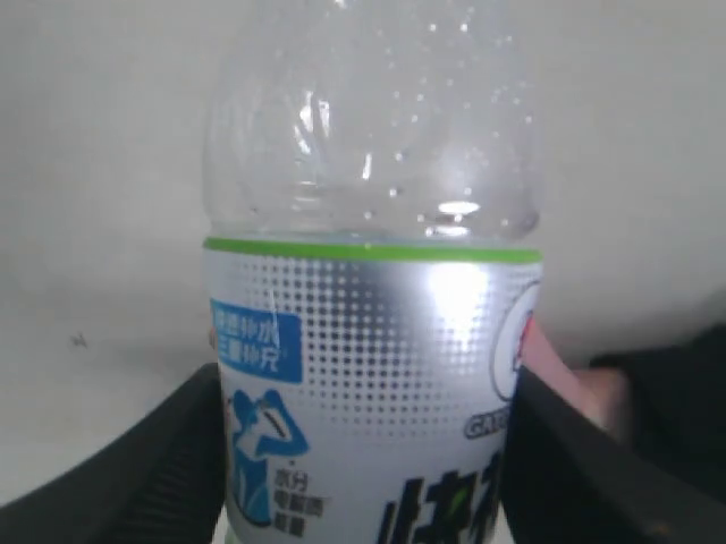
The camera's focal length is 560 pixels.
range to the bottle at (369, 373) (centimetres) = 8
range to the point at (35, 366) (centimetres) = 30
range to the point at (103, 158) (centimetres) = 29
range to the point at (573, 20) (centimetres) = 30
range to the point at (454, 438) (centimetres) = 9
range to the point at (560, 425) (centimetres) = 9
